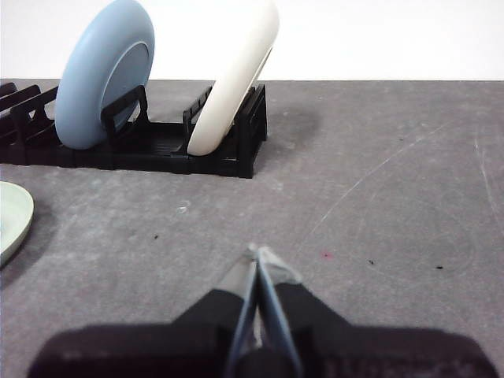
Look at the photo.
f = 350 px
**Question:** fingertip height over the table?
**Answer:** 0.123 m.

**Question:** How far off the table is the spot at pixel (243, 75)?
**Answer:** 0.125 m.

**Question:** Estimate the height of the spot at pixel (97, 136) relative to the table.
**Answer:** 0.043 m.

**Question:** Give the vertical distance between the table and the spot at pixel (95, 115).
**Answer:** 0.076 m.

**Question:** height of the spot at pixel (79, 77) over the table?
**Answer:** 0.125 m.

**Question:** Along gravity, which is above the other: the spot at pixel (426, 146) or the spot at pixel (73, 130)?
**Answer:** The spot at pixel (73, 130).

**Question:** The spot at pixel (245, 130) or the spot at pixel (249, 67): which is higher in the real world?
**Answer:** The spot at pixel (249, 67).

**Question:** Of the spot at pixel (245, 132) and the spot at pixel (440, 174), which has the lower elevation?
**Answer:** The spot at pixel (440, 174).

